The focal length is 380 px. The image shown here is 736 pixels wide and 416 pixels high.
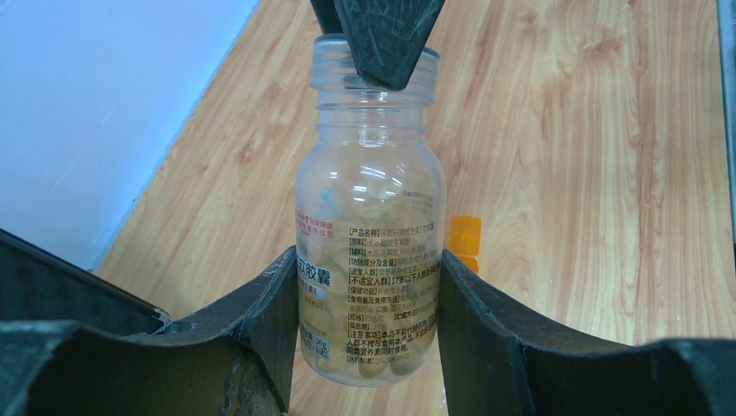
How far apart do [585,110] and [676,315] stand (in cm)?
23.0

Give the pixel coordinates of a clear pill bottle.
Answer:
(369, 217)

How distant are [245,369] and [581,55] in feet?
1.720

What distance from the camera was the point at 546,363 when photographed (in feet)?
0.181

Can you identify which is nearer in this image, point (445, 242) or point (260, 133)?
point (445, 242)

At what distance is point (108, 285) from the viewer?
14.43 inches

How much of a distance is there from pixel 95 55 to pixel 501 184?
0.558 meters

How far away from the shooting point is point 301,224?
0.113 meters

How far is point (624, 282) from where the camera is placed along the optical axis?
331 millimetres

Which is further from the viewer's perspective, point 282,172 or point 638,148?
point 282,172

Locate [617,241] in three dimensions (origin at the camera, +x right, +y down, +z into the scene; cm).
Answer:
(22.7, 2.8, 34.7)

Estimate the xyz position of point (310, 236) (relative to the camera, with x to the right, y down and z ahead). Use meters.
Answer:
(-0.019, 0.007, 0.110)

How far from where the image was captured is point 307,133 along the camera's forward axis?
20.67 inches

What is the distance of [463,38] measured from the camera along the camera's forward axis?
526 mm

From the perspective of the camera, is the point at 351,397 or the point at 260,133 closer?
the point at 351,397

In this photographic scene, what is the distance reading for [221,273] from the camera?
1.497 ft

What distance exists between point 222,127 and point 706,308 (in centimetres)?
61.8

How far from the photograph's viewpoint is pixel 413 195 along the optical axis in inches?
4.13
